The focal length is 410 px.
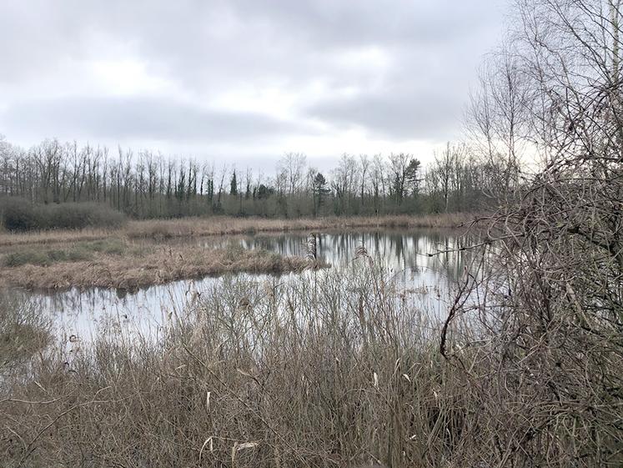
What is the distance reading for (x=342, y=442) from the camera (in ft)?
8.85

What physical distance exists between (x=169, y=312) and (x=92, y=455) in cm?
167

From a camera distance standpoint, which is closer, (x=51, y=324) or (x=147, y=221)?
(x=51, y=324)

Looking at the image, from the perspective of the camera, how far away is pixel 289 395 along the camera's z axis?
298 centimetres

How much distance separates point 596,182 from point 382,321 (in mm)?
1668

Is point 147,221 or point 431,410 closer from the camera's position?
point 431,410

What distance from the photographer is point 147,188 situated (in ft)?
176

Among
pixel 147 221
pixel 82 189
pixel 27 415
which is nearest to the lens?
pixel 27 415

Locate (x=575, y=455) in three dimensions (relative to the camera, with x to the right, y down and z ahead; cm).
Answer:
(104, 87, 159)

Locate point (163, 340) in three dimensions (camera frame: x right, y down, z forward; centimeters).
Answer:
(-173, 124, 473)

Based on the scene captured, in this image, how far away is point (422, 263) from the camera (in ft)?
44.8

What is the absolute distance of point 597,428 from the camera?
5.75 feet

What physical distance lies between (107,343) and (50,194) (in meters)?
46.5

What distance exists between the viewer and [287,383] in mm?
2949

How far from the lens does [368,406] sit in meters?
2.79

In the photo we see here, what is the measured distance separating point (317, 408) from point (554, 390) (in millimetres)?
1765

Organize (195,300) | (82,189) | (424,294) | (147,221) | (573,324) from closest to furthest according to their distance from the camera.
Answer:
(573,324), (195,300), (424,294), (147,221), (82,189)

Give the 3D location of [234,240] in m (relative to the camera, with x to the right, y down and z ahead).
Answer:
(-4.96, 0.43, 26.20)

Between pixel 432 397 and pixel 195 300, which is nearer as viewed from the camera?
pixel 432 397

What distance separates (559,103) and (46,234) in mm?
33496

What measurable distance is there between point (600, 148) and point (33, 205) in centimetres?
3991

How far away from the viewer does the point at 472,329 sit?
10.3ft

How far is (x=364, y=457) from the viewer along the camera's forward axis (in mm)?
2531
